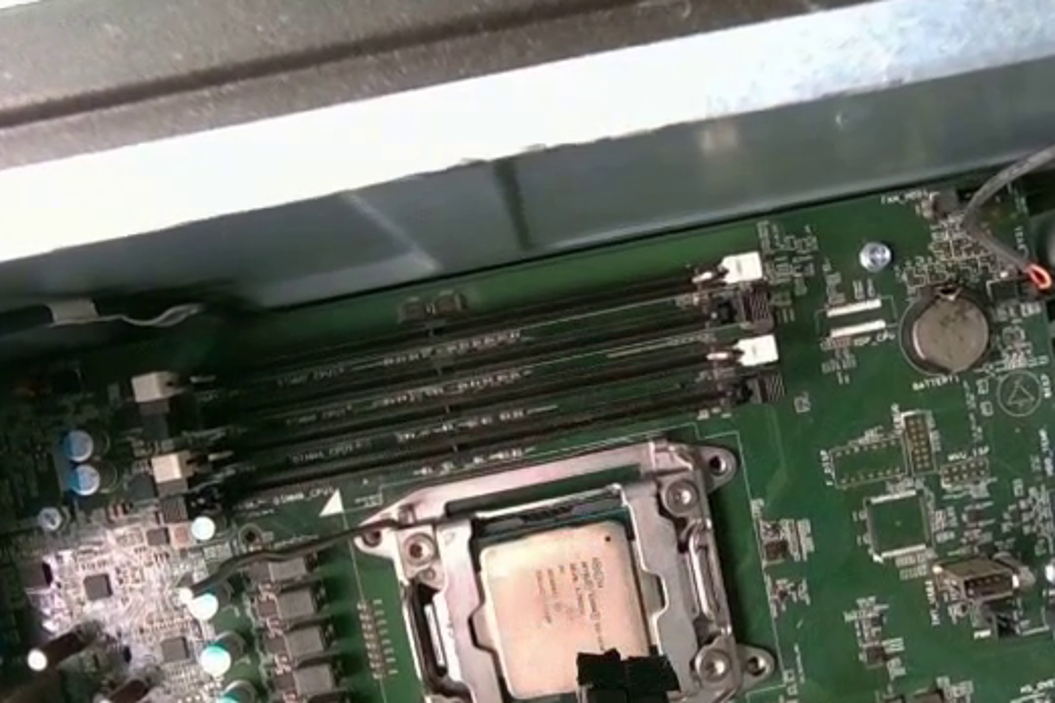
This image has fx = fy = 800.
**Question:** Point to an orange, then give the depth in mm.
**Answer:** no orange in view

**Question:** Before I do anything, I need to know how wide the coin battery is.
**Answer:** 23 mm

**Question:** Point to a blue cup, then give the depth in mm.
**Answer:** not in this picture

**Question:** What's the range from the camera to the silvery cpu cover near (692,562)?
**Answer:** 208 mm

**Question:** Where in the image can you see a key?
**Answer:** no key in view

